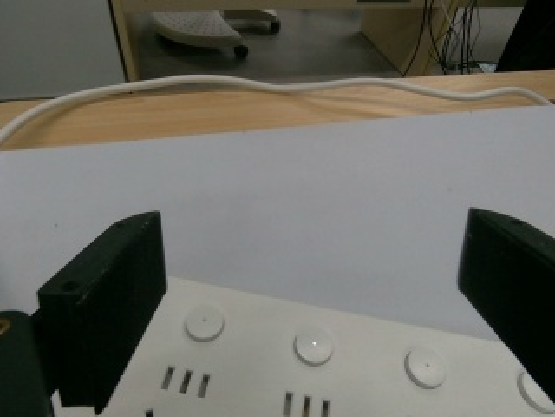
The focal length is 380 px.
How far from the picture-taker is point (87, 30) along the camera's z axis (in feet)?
3.539

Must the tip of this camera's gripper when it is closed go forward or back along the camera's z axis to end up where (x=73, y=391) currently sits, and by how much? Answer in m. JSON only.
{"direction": "back", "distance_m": 0.046}

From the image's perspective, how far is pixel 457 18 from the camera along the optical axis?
4.706ft

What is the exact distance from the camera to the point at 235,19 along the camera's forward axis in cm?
182.1

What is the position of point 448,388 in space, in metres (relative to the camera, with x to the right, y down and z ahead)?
(0.061, 0.065, 0.135)

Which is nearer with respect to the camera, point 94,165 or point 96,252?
point 96,252

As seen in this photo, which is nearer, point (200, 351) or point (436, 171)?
point (200, 351)

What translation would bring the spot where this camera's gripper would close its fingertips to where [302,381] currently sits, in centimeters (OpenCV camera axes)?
(0.0, 5.4, 1.9)

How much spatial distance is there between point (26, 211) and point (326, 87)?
26.5cm

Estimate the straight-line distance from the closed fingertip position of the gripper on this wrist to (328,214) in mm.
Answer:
119

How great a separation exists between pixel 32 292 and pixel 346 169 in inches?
7.74

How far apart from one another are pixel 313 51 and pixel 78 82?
39.14 inches

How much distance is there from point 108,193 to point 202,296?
11.2 centimetres

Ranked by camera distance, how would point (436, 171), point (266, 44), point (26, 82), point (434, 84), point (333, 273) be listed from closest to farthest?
point (333, 273) < point (436, 171) < point (434, 84) < point (26, 82) < point (266, 44)

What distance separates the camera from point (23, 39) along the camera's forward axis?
1049 mm

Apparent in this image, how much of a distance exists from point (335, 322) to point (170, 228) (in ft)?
0.359

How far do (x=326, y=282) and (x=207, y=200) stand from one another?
8.7 cm

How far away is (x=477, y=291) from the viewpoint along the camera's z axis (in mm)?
95

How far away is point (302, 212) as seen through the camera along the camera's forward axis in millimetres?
229

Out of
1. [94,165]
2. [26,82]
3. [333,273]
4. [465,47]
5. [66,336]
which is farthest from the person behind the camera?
[465,47]

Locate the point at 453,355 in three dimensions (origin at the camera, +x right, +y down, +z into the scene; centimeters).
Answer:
(6.7, 5.6, 14.4)

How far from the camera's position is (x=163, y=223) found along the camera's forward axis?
0.213 meters

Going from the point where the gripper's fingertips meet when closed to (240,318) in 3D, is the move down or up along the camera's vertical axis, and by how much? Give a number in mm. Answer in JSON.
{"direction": "down", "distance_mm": 36}

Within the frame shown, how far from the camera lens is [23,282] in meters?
0.179

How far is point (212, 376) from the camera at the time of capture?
0.130m

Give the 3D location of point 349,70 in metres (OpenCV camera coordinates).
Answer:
(0.303, -0.582, 1.585)

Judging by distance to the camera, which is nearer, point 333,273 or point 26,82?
point 333,273
